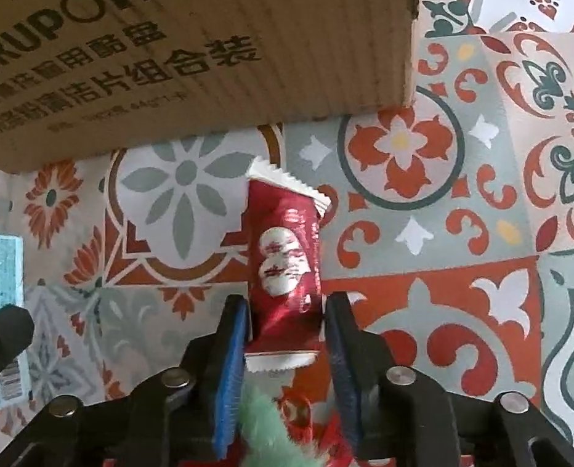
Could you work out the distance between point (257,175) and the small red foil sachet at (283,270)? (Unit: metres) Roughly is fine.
Around 0.03 metres

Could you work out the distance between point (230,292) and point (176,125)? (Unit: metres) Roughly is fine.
Around 0.07 metres

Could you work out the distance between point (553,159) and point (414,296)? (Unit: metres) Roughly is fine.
Around 0.08 metres

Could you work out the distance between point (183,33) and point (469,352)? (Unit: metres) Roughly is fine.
Around 0.14 metres

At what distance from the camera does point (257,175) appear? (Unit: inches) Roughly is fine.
Around 5 inches

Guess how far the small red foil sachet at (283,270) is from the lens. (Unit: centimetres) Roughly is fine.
Around 11 centimetres

